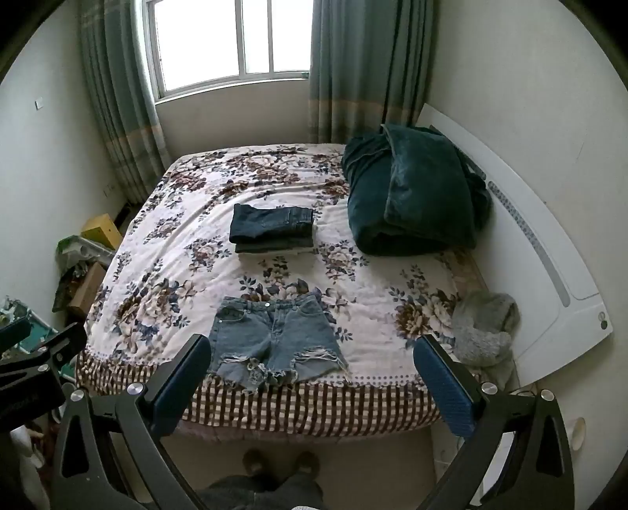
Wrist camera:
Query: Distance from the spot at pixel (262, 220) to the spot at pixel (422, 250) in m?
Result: 0.77 m
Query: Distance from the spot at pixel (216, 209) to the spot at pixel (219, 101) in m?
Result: 1.15 m
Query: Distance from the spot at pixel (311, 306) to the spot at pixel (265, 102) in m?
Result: 1.73 m
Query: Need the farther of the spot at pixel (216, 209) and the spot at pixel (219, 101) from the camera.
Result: the spot at pixel (219, 101)
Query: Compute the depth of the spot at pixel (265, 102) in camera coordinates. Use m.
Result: 1.66 m
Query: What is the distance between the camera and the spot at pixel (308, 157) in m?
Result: 1.64 m
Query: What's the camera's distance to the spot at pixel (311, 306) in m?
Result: 0.93 m
